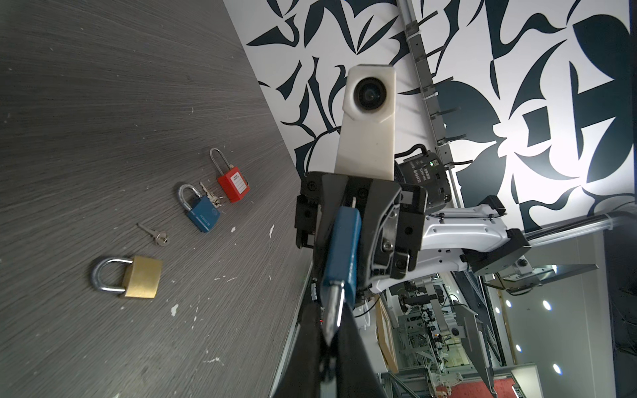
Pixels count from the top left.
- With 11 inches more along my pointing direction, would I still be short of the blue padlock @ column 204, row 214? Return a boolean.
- false
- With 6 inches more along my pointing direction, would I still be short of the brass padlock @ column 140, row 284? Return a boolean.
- false
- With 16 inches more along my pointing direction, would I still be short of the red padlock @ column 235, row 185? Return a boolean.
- false
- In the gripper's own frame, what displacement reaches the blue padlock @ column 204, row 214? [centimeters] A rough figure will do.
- left: 16 centimeters / down: 7 centimeters / forward: 20 centimeters
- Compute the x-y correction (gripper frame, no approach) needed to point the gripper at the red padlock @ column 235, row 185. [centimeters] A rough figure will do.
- left: 15 centimeters / down: 7 centimeters
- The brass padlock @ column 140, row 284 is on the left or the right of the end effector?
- left
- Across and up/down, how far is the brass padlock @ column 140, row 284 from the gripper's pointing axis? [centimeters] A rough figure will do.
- left: 17 centimeters / down: 8 centimeters
